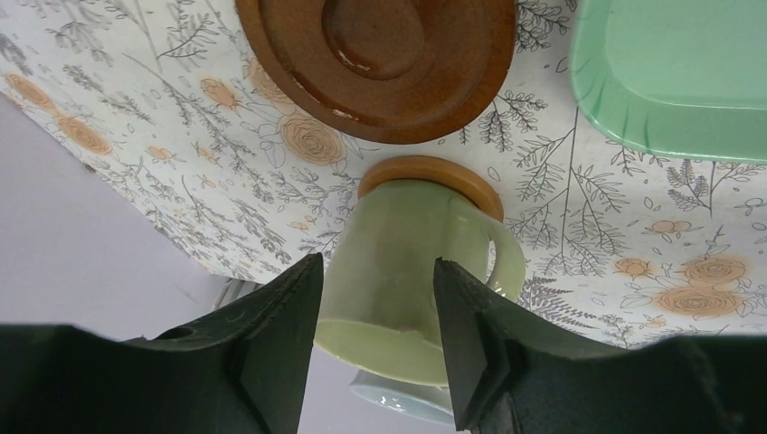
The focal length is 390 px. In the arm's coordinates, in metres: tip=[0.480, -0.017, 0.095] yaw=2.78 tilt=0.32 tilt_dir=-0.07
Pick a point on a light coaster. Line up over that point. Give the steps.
Light coaster: at (434, 174)
Going straight down, the gripper lands at: (425, 146)
Offset right in the picture ≈ 0.006 m
Offset up in the picture ≈ -0.022 m
Picture right, in the arm's axes = (cos(yaw), sin(yaw)) = (cos(2.78), sin(2.78)) = (-0.935, 0.354)
Picture up, in the arm's axes = (-sin(yaw), cos(yaw)) = (-0.354, -0.935)
Move = offset right × picture right + offset up × picture up = 0.006 × (-0.935, 0.354) + (-0.022) × (-0.354, -0.935) = (0.002, 0.023) m
Goal = tip + move = (0.480, -0.017) + (0.002, 0.023) = (0.482, 0.006) m
Length of the move = √(0.002² + 0.023²) = 0.023 m
Already lined up (within 0.02 m)? 0.023 ≥ 0.02, so no
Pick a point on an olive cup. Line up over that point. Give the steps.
Olive cup: at (399, 299)
Going straight down, the gripper lands at: (425, 146)
Offset right in the picture ≈ 0.008 m, ignoring height (the point only appears left of the landing spot because of the viewpoint)
Offset up in the picture ≈ -0.028 m
Picture right, in the arm's axes = (cos(yaw), sin(yaw)) = (cos(2.78), sin(2.78)) = (-0.935, 0.354)
Picture up, in the arm's axes = (-sin(yaw), cos(yaw)) = (-0.354, -0.935)
Move = offset right × picture right + offset up × picture up = 0.008 × (-0.935, 0.354) + (-0.028) × (-0.354, -0.935) = (0.002, 0.029) m
Goal = tip + move = (0.480, -0.017) + (0.002, 0.029) = (0.482, 0.012) m
Length of the move = √(0.002² + 0.029²) = 0.029 m
Already lined up (within 0.02 m)? 0.029 ≥ 0.02, so no
